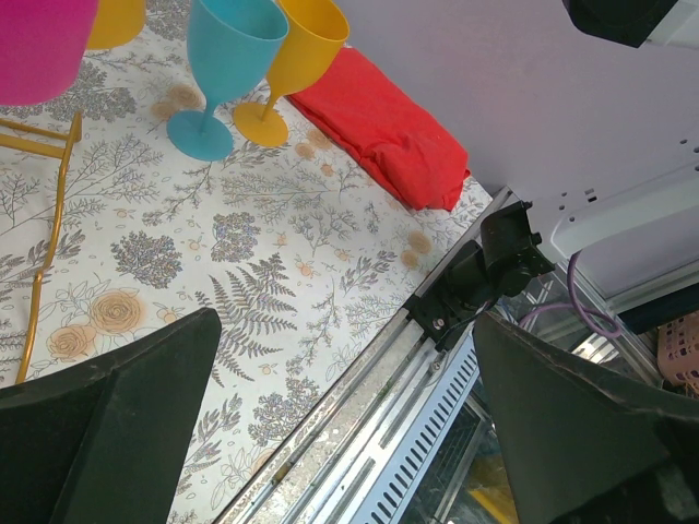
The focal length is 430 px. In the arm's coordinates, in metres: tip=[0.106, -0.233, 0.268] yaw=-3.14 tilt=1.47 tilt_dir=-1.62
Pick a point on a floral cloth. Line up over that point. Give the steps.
Floral cloth: at (282, 239)
Spot straight below the gripper: (186, 446)
Gap right in the image ~ 0.059 m
Gap up in the image ~ 0.226 m
Image right, in the arm's axes = (cos(yaw), sin(yaw)) = (cos(-3.14), sin(-3.14)) = (-1.000, -0.002)
Image up, in the arm's axes = (-sin(yaw), cos(yaw)) = (0.002, -1.000)
Move = gap right * image right + gap up * image up = 0.059 * (-1.000, -0.002) + 0.226 * (0.002, -1.000) = (-0.059, -0.226) m
Goal = tip + move = (0.106, -0.233) + (-0.059, -0.226) = (0.047, -0.459) m
Distance to move = sqrt((-0.059)**2 + (-0.226)**2) = 0.234 m
Lined up before the move (within 0.02 m)? 0.234 >= 0.02, so no
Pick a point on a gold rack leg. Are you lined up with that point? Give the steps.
Gold rack leg: at (73, 135)
Spot straight below the gripper: (186, 446)
Gap right in the image ~ -0.156 m
Gap up in the image ~ 0.236 m
Image right, in the arm's axes = (cos(yaw), sin(yaw)) = (cos(-3.14), sin(-3.14)) = (-1.000, -0.002)
Image up, in the arm's axes = (-sin(yaw), cos(yaw)) = (0.002, -1.000)
Move = gap right * image right + gap up * image up = -0.156 * (-1.000, -0.002) + 0.236 * (0.002, -1.000) = (0.156, -0.236) m
Goal = tip + move = (0.106, -0.233) + (0.156, -0.236) = (0.262, -0.469) m
Distance to move = sqrt(0.156**2 + (-0.236)**2) = 0.283 m
Lined up (within 0.02 m)? 0.283 >= 0.02, so no
